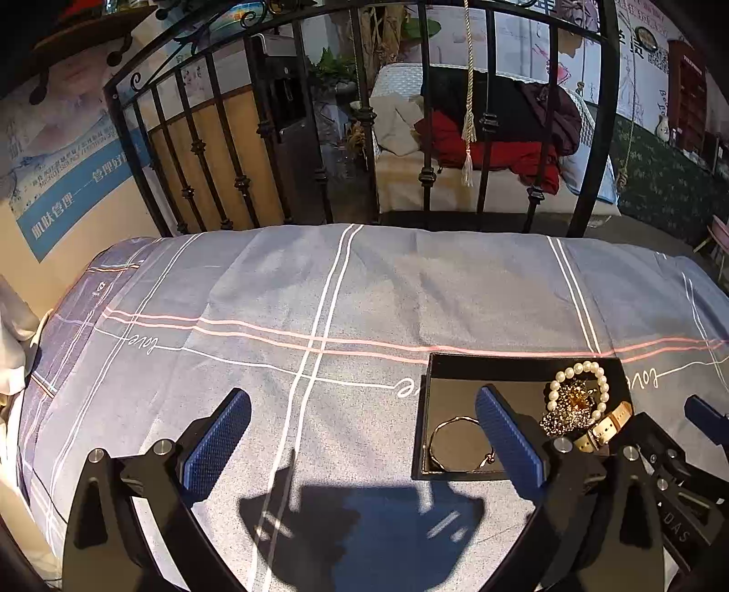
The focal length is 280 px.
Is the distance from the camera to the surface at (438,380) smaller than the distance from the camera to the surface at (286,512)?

no

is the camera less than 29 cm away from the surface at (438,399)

yes

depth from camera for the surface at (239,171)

58.2 cm

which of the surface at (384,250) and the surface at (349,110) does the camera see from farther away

the surface at (349,110)

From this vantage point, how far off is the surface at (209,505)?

15.9 cm

